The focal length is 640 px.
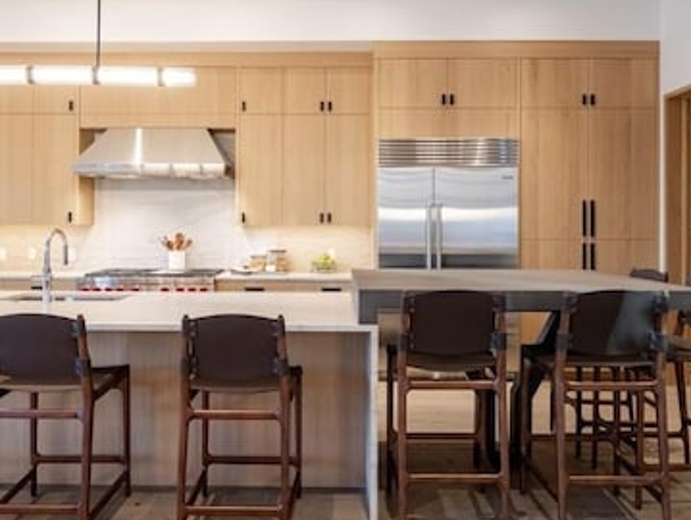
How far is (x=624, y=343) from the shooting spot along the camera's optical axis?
8.75 ft

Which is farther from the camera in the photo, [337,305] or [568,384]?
[337,305]

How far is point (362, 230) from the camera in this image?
5.88 m

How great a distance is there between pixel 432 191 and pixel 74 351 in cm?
340

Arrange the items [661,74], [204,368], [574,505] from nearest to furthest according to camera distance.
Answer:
[204,368] < [574,505] < [661,74]

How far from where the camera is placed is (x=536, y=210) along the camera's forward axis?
5303 millimetres

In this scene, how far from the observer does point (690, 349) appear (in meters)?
3.13

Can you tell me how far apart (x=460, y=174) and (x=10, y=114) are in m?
3.92

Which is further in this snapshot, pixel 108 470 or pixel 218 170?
pixel 218 170

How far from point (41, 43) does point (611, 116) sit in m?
4.81

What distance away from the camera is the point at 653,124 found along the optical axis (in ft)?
17.3

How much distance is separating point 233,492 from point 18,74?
2.39 m

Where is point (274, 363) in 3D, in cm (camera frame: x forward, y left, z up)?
(249, 27, -39)

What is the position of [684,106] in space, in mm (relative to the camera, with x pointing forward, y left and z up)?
(5160, -2747, 1248)

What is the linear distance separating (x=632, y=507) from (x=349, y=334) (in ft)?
4.93

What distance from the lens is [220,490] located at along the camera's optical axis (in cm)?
310

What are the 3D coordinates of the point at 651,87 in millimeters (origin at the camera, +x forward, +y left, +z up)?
(5245, -2528, 1430)

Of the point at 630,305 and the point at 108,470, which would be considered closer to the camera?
the point at 630,305

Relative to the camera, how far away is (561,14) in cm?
518

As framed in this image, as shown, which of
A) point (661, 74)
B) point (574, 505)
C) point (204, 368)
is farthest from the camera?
point (661, 74)

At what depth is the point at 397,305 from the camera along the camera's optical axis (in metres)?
2.63

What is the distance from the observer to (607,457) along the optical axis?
3680mm

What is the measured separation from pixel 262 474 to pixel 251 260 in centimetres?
300
